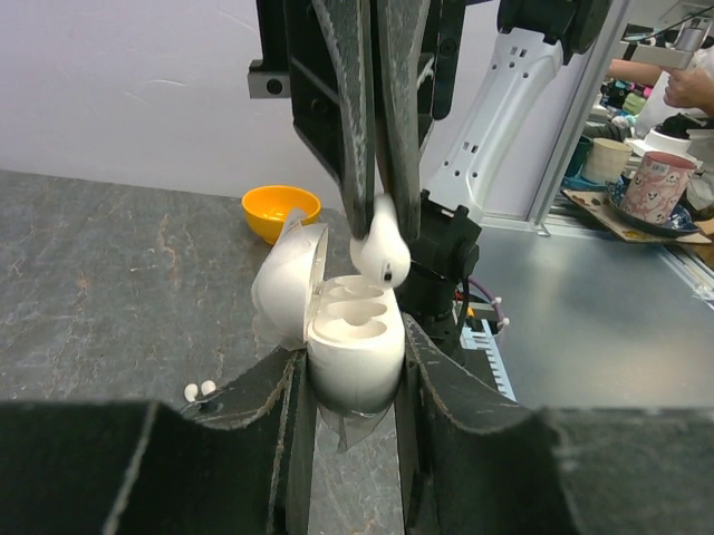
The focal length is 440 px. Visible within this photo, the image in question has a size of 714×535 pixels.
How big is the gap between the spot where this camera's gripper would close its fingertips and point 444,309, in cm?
38.6

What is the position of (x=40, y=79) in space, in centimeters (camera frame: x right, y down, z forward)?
(-50.6, -29.8, 67.8)

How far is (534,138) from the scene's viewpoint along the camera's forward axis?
743 millimetres

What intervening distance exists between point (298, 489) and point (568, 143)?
78.0cm

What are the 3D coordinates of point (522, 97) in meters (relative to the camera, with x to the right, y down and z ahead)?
(0.159, -0.171, 0.432)

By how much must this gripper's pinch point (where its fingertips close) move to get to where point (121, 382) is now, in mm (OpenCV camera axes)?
(-227, 88, 259)

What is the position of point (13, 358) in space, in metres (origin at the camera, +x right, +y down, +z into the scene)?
(-0.335, 0.085, 0.414)

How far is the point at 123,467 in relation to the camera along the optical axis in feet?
0.101

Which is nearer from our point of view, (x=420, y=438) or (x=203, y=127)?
(x=420, y=438)

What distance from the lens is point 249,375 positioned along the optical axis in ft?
0.309

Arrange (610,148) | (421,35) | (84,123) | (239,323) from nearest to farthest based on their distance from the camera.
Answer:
(421,35)
(239,323)
(84,123)
(610,148)

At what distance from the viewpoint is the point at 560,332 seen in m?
0.561

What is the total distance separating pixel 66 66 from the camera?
2.191ft

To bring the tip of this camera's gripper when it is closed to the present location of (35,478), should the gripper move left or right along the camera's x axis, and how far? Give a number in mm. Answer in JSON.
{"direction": "left", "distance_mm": 21}

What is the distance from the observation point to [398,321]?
0.111 m

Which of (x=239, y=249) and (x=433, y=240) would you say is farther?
(x=239, y=249)

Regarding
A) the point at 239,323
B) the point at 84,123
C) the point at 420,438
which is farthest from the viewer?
the point at 84,123

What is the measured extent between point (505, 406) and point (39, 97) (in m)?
0.875

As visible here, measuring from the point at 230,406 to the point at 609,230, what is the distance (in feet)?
2.922

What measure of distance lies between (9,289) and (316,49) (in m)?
0.524

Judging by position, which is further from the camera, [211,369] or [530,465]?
[211,369]

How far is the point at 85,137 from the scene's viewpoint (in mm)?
727

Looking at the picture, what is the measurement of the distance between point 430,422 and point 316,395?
0.143 ft

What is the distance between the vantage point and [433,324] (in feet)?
1.697

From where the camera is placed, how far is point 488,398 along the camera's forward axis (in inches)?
3.21

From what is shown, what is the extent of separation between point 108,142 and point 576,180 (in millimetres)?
949

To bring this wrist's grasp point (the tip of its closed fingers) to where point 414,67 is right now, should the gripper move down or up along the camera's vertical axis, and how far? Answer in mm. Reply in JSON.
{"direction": "up", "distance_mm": 71}
